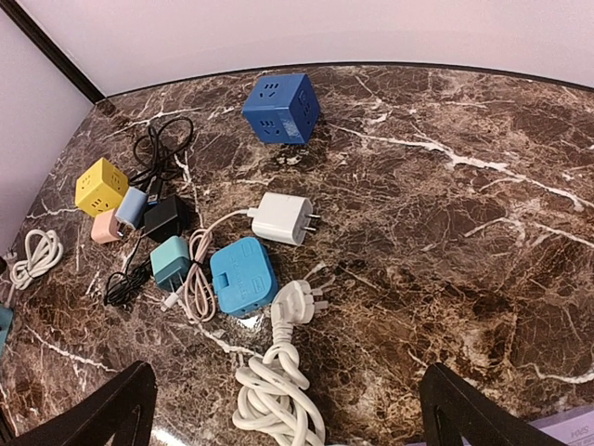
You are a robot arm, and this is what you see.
To get the yellow cube located at (102, 188) sliding away from the blue cube socket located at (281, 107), which side of it do I hit, right or left, camera view?
right
A guess about which side of the yellow cube located at (102, 188) the white charger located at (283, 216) is on turned out incorrect. Which side was guessed, left or right?
left
